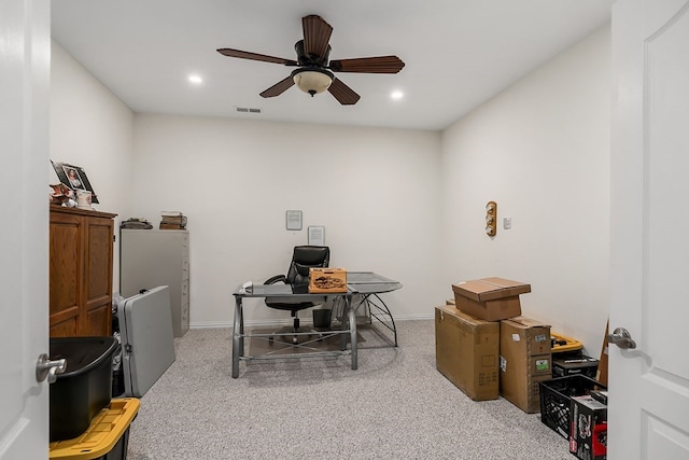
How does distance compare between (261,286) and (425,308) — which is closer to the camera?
(261,286)

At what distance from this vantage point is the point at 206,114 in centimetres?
449

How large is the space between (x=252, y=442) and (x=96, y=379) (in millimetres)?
1038

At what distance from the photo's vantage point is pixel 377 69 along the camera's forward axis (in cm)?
259

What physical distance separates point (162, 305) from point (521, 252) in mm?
3643

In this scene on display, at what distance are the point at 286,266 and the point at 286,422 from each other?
265 centimetres

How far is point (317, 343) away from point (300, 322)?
79 centimetres

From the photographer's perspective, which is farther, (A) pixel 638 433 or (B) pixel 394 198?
(B) pixel 394 198

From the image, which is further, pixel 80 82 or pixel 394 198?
pixel 394 198

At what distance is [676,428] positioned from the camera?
3.02 feet

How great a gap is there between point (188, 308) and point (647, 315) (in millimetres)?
4695

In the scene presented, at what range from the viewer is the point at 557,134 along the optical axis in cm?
301

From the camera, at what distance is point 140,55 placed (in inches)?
118

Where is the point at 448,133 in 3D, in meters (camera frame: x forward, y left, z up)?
(4.99, -1.55, 1.45)

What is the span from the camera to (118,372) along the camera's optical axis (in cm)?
262

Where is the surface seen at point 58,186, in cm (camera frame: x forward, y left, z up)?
(244, 208, 31)

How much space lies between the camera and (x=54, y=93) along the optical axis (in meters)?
2.82

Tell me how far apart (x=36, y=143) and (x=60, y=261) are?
1.69m

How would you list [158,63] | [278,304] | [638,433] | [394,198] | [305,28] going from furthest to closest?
[394,198] → [278,304] → [158,63] → [305,28] → [638,433]

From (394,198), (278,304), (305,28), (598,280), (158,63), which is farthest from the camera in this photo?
(394,198)

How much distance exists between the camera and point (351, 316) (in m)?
3.19

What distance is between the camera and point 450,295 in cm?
501

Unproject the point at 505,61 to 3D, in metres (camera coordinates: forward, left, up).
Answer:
(3.12, -1.50, 1.57)
